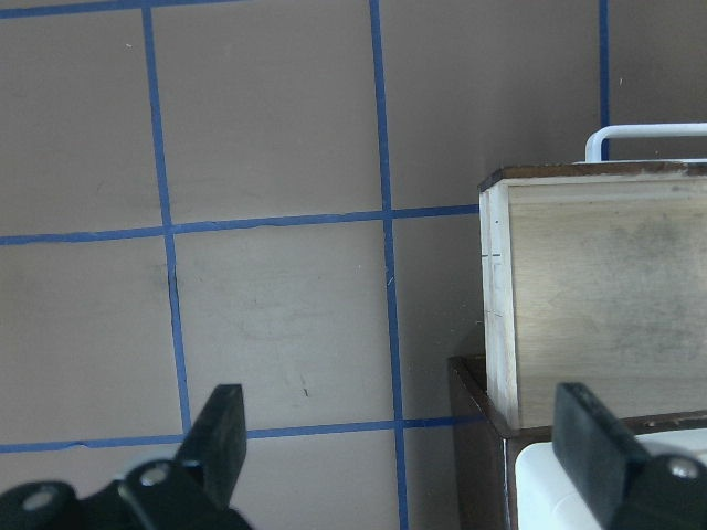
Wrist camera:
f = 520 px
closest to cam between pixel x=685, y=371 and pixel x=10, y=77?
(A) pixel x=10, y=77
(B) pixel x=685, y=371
B
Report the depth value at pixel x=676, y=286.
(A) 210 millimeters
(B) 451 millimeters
B
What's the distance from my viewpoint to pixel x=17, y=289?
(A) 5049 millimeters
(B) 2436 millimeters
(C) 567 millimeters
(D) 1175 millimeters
C
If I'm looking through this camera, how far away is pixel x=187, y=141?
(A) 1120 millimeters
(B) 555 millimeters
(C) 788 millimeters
B
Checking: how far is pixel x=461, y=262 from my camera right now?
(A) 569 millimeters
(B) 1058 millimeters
A
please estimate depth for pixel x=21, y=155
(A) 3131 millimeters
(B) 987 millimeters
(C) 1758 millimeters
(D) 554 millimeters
D
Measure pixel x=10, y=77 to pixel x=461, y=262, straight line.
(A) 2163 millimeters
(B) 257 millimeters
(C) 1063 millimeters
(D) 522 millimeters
D
